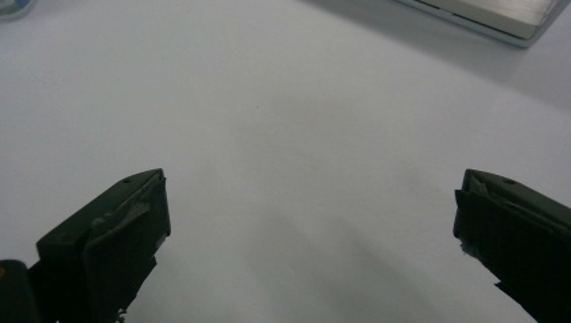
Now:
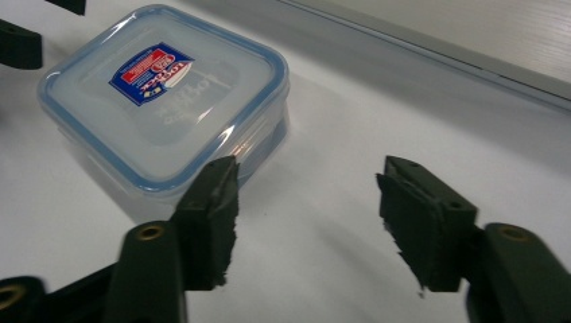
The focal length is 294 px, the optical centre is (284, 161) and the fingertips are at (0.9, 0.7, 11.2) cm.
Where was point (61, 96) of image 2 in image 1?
out of view
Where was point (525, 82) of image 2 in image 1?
[474, 19]
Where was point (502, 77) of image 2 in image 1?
[455, 15]
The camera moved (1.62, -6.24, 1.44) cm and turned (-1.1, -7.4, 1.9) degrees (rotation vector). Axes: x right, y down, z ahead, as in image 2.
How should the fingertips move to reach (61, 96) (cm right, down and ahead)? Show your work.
Same point in image 1: out of view, so can't triangulate
Estimated depth ~ 15.3 cm
Right of the camera ~ -11.8 cm
Down from the camera ~ -3.4 cm
From the fingertips = (right, down, depth) - fingertips = (-11.8, -3.4, 15.3) - (0.9, 0.7, 11.2) = (-12.7, -4.1, 4.1) cm
If I closed now, would that point be between the fingertips? no
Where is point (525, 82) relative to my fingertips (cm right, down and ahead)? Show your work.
Same point in image 1: (474, 19)
Lens distortion: small
With the camera's turn undone = (474, 19) rotated by (1.1, 7.4, -1.9) degrees = (530, -10)
Shift in y = -10 - 82 = -92 px
Pixels from centre = -10 - 161 = -171 px
Depth = (focal length * move down - pixels from centre * move ahead) / shift = (294 * (-6.24) - (-171) * 1.44) / (-92) = (-1834.56 - (-246.24)) / (-92) = -1588.32 / (-92) = 17.3 cm
Right of the camera ~ 14.4 cm
Down from the camera ~ -4.6 cm
From the fingertips = (right, down, depth) - fingertips = (14.4, -4.6, 17.3) - (0.9, 0.7, 11.2) = (13.5, -5.3, 6.1) cm
If I closed now, would that point be between the fingertips? no
